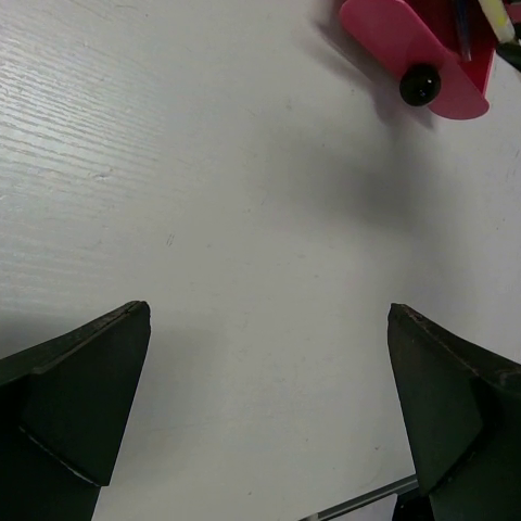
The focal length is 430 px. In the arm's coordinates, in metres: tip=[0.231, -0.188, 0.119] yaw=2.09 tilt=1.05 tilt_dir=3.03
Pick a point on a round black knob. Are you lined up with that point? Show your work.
Round black knob: pixel (421, 84)
Where the gripper would land if it went straight down: (130, 281)
Gap right in the picture ≈ 0.209 m
Gap up in the picture ≈ 0.133 m
Picture right, in the arm's axes = (cos(yaw), sin(yaw)) = (cos(2.09), sin(2.09)) = (-0.496, 0.868)
Picture up, in the arm's axes = (-sin(yaw), cos(yaw)) = (-0.868, -0.496)
Move = gap right × picture right + gap up × picture up = 0.209 × (-0.496, 0.868) + 0.133 × (-0.868, -0.496) = (-0.219, 0.115) m
Target = tip + move = (0.231, -0.188) + (-0.219, 0.115) = (0.012, -0.073) m
Length of the move = √((-0.219)² + 0.115²) = 0.247 m
Lined up (within 0.02 m)? 0.247 ≥ 0.02, so no
